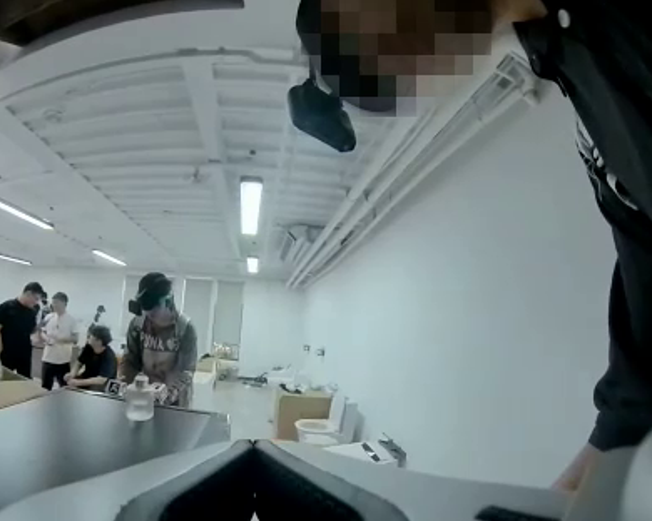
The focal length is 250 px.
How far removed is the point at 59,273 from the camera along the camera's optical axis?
123.37 inches

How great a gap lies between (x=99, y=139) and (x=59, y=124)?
0.368 metres

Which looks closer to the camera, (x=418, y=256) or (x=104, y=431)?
(x=104, y=431)

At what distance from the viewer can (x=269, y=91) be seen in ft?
5.171

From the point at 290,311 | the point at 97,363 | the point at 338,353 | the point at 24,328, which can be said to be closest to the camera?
the point at 24,328

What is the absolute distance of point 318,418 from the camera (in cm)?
266.4

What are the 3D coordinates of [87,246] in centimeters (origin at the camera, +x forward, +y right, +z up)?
(323.4, -407.0, 49.1)

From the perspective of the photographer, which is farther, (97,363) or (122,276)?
(122,276)

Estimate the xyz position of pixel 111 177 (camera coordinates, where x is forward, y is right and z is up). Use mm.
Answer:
(2108, -2199, 1041)

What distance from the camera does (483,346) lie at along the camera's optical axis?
4.279 feet

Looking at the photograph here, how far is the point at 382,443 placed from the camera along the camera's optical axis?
1786mm

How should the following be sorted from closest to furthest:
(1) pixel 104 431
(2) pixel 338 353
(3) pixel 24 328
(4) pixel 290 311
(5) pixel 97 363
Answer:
(1) pixel 104 431, (3) pixel 24 328, (5) pixel 97 363, (2) pixel 338 353, (4) pixel 290 311

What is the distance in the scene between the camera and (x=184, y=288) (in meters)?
4.305

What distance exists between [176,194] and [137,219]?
107.1cm

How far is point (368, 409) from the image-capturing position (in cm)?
228.5

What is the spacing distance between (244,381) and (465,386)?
415.9 centimetres

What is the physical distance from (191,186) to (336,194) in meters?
1.577

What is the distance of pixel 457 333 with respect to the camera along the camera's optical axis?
1.522 meters

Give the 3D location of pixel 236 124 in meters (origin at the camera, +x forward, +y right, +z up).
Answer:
(1.809, -0.617, 1.071)

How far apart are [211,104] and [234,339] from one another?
403.1cm

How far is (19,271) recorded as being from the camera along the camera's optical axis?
9.023 feet

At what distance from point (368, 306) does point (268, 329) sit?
8.368ft

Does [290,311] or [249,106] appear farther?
[290,311]
